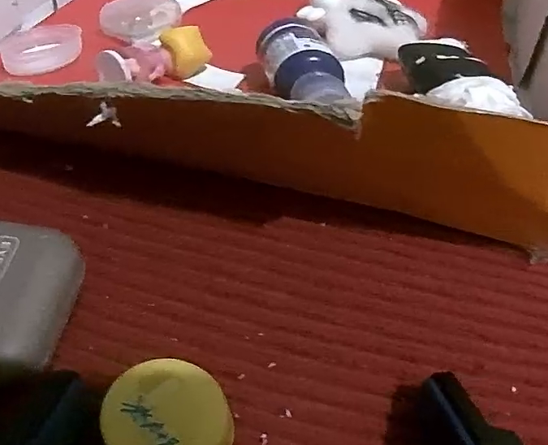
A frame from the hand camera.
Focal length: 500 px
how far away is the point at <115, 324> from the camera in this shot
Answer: Approx. 0.116 metres
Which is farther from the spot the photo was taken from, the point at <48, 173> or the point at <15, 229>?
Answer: The point at <48, 173>
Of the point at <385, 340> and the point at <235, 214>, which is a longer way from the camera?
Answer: The point at <235, 214>
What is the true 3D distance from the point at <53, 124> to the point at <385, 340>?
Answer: Approx. 0.108 metres
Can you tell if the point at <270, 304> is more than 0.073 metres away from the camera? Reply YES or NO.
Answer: YES
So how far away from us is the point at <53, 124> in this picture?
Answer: Approx. 0.134 metres
